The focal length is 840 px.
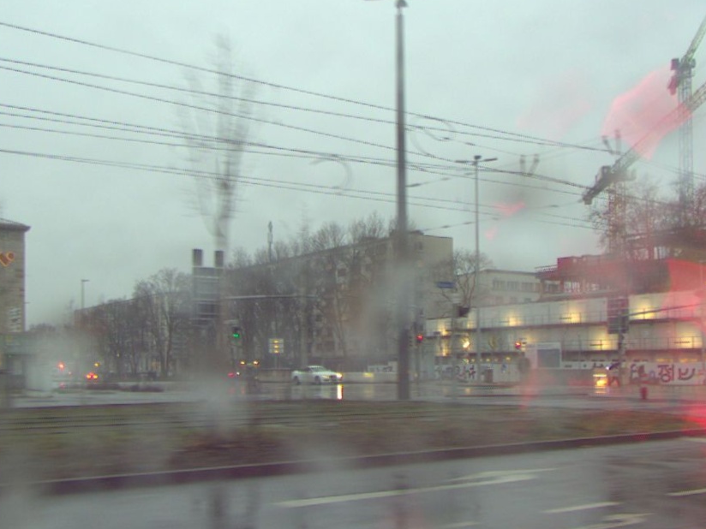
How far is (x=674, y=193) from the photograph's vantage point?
22513 mm

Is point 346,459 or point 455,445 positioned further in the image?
point 455,445

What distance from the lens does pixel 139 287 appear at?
48.4m

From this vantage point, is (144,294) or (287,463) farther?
(144,294)

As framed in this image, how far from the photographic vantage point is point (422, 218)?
2943cm

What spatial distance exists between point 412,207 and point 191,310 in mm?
20695

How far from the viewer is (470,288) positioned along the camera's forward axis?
29225 mm

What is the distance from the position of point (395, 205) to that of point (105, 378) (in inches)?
1165

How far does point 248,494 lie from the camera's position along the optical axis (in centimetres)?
1180

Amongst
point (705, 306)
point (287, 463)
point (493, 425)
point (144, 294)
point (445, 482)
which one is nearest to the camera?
point (445, 482)

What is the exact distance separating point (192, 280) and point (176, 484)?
38.3 meters

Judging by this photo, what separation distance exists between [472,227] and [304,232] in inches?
227

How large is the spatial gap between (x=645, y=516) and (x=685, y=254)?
51.5 feet

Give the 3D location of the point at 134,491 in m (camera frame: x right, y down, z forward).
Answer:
(-2.32, 2.31, 8.57)

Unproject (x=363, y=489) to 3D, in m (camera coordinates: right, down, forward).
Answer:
(0.10, 2.25, 8.76)

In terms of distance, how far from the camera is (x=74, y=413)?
1751 centimetres

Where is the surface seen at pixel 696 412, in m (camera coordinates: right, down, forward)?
(7.14, 3.05, 18.96)

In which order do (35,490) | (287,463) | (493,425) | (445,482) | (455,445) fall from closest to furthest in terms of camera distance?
1. (35,490)
2. (445,482)
3. (287,463)
4. (455,445)
5. (493,425)

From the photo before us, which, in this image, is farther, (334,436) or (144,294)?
(144,294)

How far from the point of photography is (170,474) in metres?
9.25

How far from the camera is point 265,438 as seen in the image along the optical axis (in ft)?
39.6

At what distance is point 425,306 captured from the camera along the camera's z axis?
96.1 feet

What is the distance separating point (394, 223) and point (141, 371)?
23.0m
